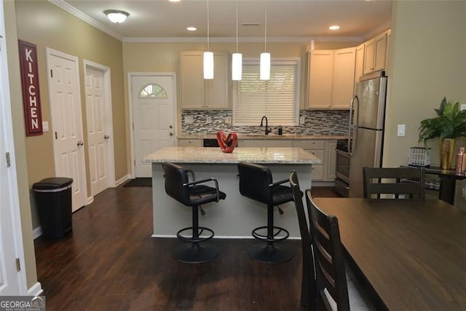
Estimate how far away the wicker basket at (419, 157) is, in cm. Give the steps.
Opposite edges: (408, 156), (430, 156)
Physical size ≈ 22.7 cm
Apparent size = 430 - 408 = 22 px
Focal length ≈ 320 px
Distance from the camera = focal length * physical size / apparent size = 320 * 22.7 / 22 = 330.2 cm
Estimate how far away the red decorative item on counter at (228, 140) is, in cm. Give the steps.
Opposite edges: (230, 132), (230, 153)
Physical size ≈ 22.0 cm
Apparent size = 153 - 132 = 21 px
Distance from the camera = focal length * physical size / apparent size = 320 * 22.0 / 21 = 335.2 cm
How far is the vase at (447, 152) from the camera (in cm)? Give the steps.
Opposite edges: (448, 138), (444, 169)
Physical size ≈ 31.0 cm
Apparent size = sqrt((448 - 444)^2 + (169 - 138)^2) = 31 px
Distance from the camera = focal length * physical size / apparent size = 320 * 31.0 / 31 = 320.0 cm
